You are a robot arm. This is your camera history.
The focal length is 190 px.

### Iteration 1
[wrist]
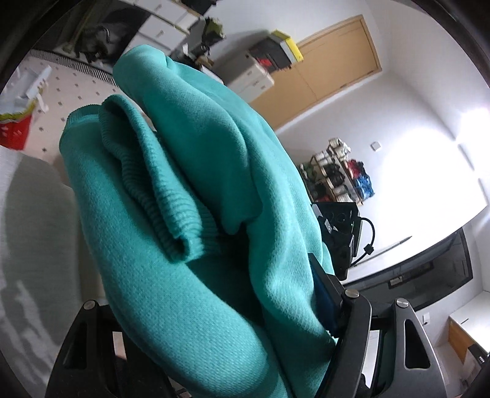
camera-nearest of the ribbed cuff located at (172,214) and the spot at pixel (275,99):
ribbed cuff located at (172,214)
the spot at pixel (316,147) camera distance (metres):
1.9
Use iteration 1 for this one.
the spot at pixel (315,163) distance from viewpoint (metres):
1.7
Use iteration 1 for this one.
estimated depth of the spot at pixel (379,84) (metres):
1.5

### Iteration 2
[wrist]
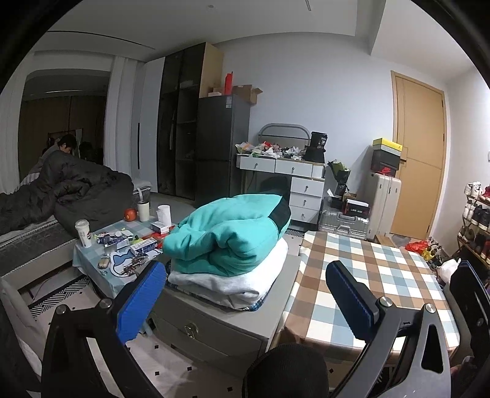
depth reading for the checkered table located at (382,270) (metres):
0.5

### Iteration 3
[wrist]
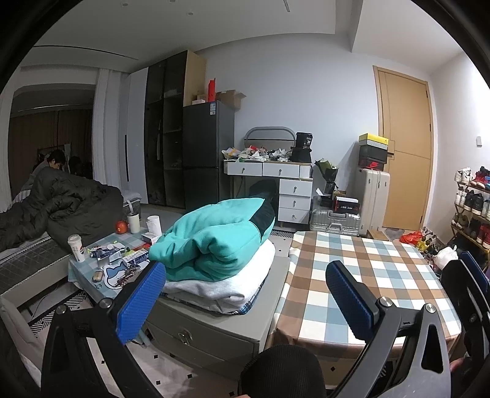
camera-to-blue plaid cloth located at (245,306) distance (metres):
0.3
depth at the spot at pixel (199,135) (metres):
1.8
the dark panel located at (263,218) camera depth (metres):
0.4
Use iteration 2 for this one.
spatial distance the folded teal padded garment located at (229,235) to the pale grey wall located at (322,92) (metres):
2.1
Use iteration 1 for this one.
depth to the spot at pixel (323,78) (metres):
1.6
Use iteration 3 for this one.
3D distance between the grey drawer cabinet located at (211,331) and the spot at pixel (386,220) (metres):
2.2
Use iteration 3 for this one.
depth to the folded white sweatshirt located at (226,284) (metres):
0.3
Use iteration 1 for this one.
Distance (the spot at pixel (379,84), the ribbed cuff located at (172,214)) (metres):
2.7
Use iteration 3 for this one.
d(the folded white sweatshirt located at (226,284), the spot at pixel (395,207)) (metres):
2.2
